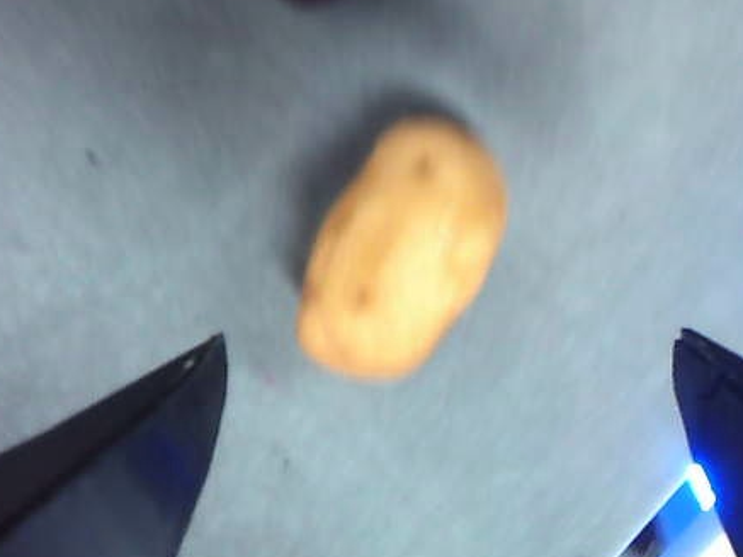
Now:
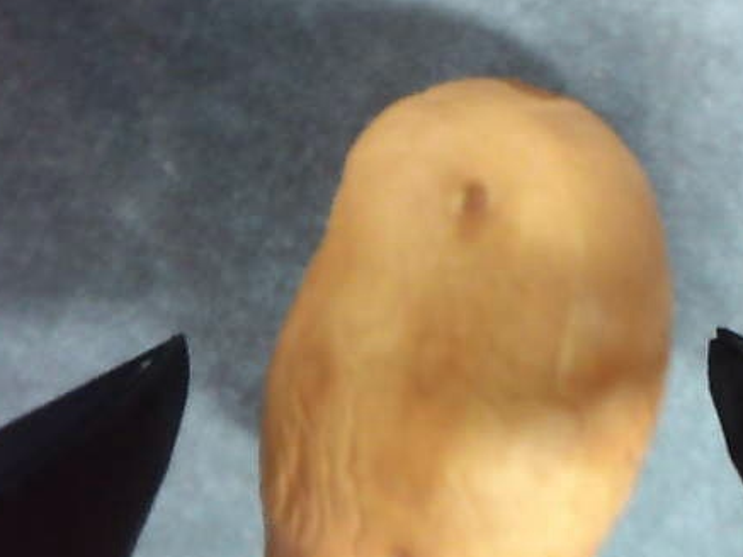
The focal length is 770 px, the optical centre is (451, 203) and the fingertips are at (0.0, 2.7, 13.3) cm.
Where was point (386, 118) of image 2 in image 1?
[397, 131]
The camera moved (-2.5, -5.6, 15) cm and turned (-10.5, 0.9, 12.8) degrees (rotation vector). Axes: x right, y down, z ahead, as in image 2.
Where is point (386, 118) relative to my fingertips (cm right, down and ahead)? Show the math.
Same point in image 1: (397, 131)
Lens distortion: small
Corrected for the turn = (397, 131) rotated by (10.5, -0.9, -12.8) degrees = (352, 1)
Shift in y = 1 - 118 = -117 px
Pixels from centre = 1 - 203 = -202 px
Depth = (focal length * move down - pixels from centre * move ahead) / shift = (770 * (-5.6) - (-202) * 15) / (-117) = (-4312 - (-3030)) / (-117) = -1282 / (-117) = 11.0 cm
Right of the camera = (x - centre x) * depth / focal length = (386 - 451) * 11.0 / 770 = -0.9 cm
Down from the camera = (y - centre y) * depth / focal length = (118 - 203) * 11.0 / 770 = -1.2 cm
Offset = (right, down, depth) - fingertips = (-0.9, -1.2, 11.0) - (0.0, 2.7, 13.3) = (-0.9, -3.9, -2.3) cm
Is that point where the fingertips would close? no
